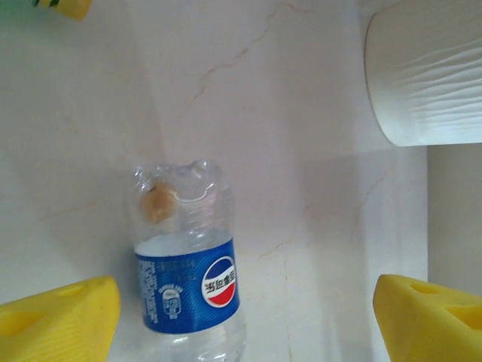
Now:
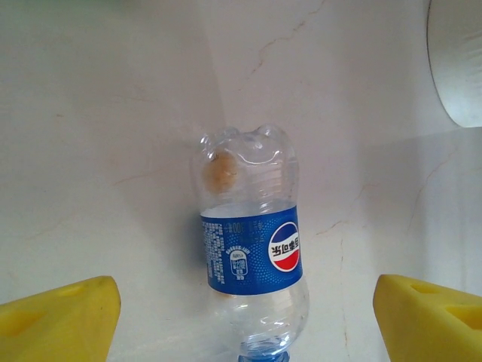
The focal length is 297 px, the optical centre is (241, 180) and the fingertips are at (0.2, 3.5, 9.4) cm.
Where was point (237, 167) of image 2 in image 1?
[171, 203]
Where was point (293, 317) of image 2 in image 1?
[228, 351]
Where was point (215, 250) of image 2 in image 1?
[148, 288]
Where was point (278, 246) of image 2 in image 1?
[212, 283]
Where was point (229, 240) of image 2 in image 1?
[162, 278]
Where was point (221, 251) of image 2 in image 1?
[153, 290]
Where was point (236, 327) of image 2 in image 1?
out of view
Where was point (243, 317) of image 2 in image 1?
[178, 355]
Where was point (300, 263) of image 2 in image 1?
[237, 295]
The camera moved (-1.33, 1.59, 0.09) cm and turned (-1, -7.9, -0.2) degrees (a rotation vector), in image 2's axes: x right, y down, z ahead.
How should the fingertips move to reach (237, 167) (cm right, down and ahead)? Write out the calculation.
In image 1: (171, 203)
Lens distortion: small
Without the rotation = (171, 203) rotated by (1, 7.9, 0.2) degrees = (213, 197)
Parallax in y = 197 - 167 = 30 px
Pixels from centre = 197 - 180 = 17 px
Depth = (focal length * move down - pixels from centre * move ahead) / parallax = (297 * 1.59 - 17 * 0.09) / 30 = (472.23 - 1.53) / 30 = 470.7 / 30 = 15.7 cm
Right of the camera = (x - centre x) * depth / focal length = (237 - 241) * 15.7 / 297 = -0.2 cm
Down from the camera = (y - centre y) * depth / focal length = (167 - 180) * 15.7 / 297 = -0.7 cm
From the fingertips = (right, down, depth) - fingertips = (-0.2, -0.7, 15.7) - (0.2, 3.5, 9.4) = (-0.4, -4.2, 6.3) cm
Would the fingertips close on that exact spot? no
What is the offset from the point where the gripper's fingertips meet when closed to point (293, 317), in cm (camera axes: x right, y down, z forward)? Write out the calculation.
In image 1: (228, 351)
Lens distortion: small
Without the rotation = (228, 351) rotated by (1, 7.9, 0.2) degrees = (268, 345)
Parallax in y = 345 - 317 = 28 px
Pixels from centre = 345 - 180 = 165 px
Depth = (focal length * move down - pixels from centre * move ahead) / parallax = (297 * 1.59 - 165 * 0.09) / 28 = (472.23 - 14.85) / 28 = 457.38 / 28 = 16.3 cm
Right of the camera = (x - centre x) * depth / focal length = (293 - 241) * 16.3 / 297 = 2.9 cm
Down from the camera = (y - centre y) * depth / focal length = (317 - 180) * 16.3 / 297 = 7.5 cm
From the fingertips = (right, down, depth) - fingertips = (2.9, 7.5, 16.3) - (0.2, 3.5, 9.4) = (2.7, 4.0, 6.9) cm
Would the fingertips close on that exact spot? no
